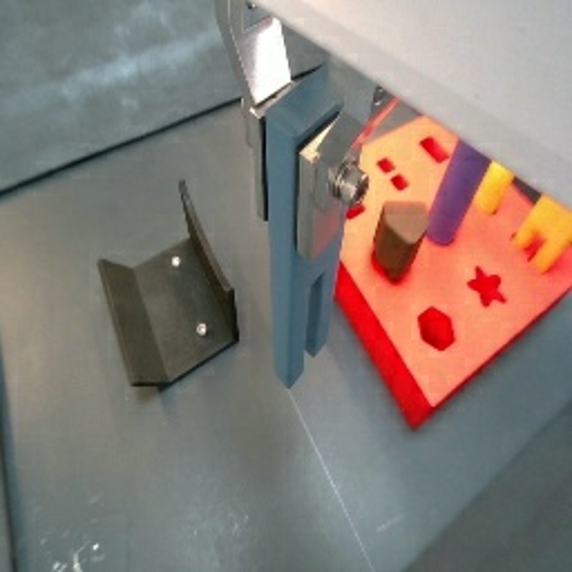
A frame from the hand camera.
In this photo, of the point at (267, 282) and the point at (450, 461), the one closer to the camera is the point at (450, 461).
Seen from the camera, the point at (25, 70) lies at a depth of 444 millimetres.
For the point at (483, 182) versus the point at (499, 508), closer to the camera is the point at (499, 508).
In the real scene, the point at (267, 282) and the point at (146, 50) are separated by 314 millimetres, point to point.
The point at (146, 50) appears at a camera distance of 488 millimetres.
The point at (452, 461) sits 322 millimetres from the camera.
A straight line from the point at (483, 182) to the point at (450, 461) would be 224 millimetres long.
